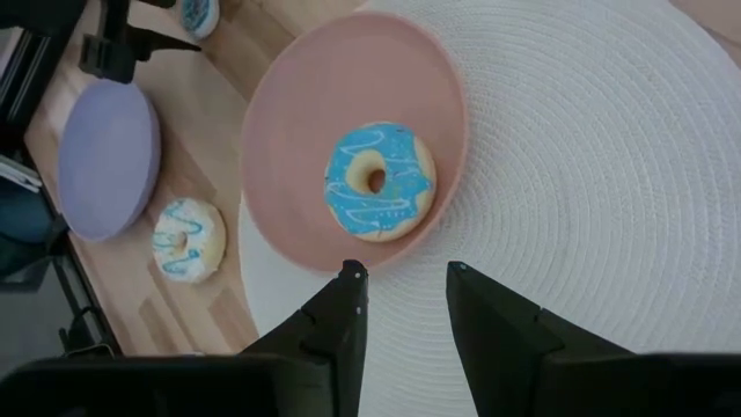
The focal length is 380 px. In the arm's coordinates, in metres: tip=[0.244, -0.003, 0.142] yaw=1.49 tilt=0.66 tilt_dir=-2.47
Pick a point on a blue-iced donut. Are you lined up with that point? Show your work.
Blue-iced donut: pixel (379, 214)
Where the gripper would land, going straight down: (499, 262)
Error right in the image ≈ -0.070 m
Error up in the image ≈ 0.031 m
Image right, in the arm's axes = (cos(yaw), sin(yaw)) = (cos(1.49), sin(1.49)) = (0.081, 0.997)
Image up, in the arm's axes = (-sin(yaw), cos(yaw)) = (-0.997, 0.081)
Move = error right × image right + error up × image up = -0.070 × (0.081, 0.997) + 0.031 × (-0.997, 0.081) = (-0.037, -0.067) m
New position = tip + move = (0.244, -0.003) + (-0.037, -0.067) = (0.207, -0.070) m
Distance to move = √((-0.037)² + (-0.067)²) = 0.077 m
Lined up (within 0.02 m)? 0.077 ≥ 0.02, so no
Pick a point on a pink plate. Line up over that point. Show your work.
Pink plate: pixel (364, 73)
Where the gripper would land, going straight down: (499, 262)
Error right in the image ≈ -0.096 m
Error up in the image ≈ 0.147 m
Image right, in the arm's axes = (cos(yaw), sin(yaw)) = (cos(1.49), sin(1.49)) = (0.081, 0.997)
Image up, in the arm's axes = (-sin(yaw), cos(yaw)) = (-0.997, 0.081)
Move = error right × image right + error up × image up = -0.096 × (0.081, 0.997) + 0.147 × (-0.997, 0.081) = (-0.154, -0.084) m
New position = tip + move = (0.244, -0.003) + (-0.154, -0.084) = (0.090, -0.087) m
Distance to move = √((-0.154)² + (-0.084)²) = 0.175 m
Lined up before moving (within 0.02 m)? 0.175 ≥ 0.02, so no
